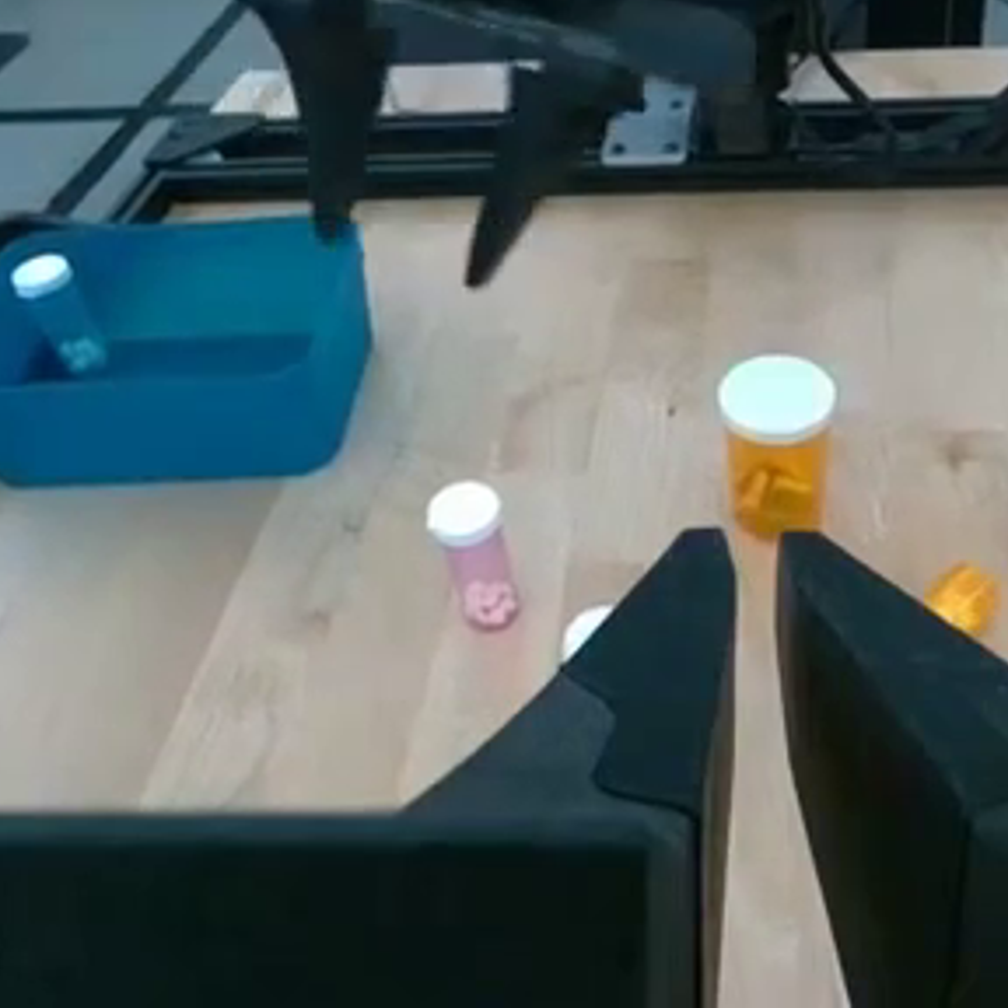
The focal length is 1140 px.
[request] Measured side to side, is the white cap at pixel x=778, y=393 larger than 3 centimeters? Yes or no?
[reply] yes
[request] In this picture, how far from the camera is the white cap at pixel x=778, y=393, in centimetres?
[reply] roughly 44 centimeters
